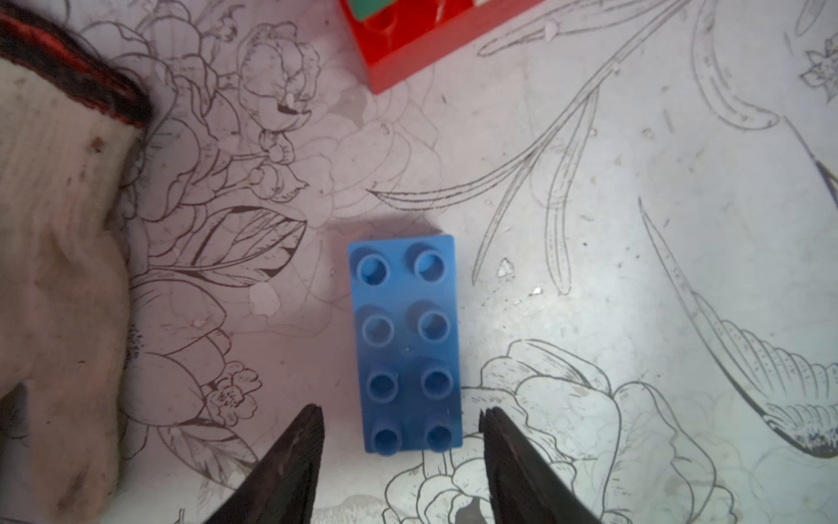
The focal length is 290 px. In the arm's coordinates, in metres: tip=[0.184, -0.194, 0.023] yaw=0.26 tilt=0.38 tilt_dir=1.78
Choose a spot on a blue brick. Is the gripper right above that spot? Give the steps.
Blue brick: at (405, 344)
Where the gripper would land: (405, 423)
Error right in the picture ≈ 0.000 m
Error up in the picture ≈ 0.026 m
Picture right, in the arm's axes = (cos(yaw), sin(yaw)) = (cos(0.26), sin(0.26)) = (0.966, 0.257)
Picture up, in the arm's axes = (-sin(yaw), cos(yaw)) = (-0.257, 0.966)
Move = error right × picture right + error up × picture up = 0.000 × (0.966, 0.257) + 0.026 × (-0.257, 0.966) = (-0.007, 0.025) m
Target = tip + move = (0.184, -0.194) + (-0.007, 0.025) = (0.177, -0.169) m
Length of the move = √((-0.007)² + 0.025²) = 0.026 m
Lined up (within 0.02 m)? 0.026 ≥ 0.02, so no
